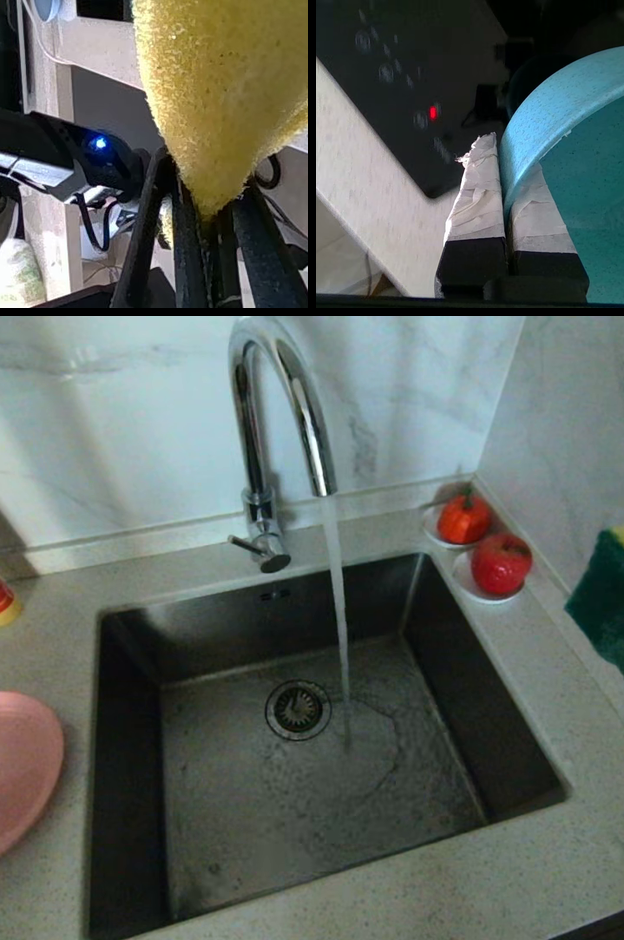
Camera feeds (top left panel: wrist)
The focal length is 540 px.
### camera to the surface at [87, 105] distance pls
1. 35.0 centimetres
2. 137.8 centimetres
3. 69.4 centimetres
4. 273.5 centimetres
2

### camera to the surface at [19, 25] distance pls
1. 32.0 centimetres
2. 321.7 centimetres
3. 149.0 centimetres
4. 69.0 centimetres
3

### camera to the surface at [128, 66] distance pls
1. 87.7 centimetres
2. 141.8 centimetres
1

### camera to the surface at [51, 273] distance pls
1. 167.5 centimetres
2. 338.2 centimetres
1

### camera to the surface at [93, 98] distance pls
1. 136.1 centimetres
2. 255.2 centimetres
1

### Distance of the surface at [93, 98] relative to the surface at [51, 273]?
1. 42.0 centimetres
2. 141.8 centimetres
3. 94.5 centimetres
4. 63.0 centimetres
4

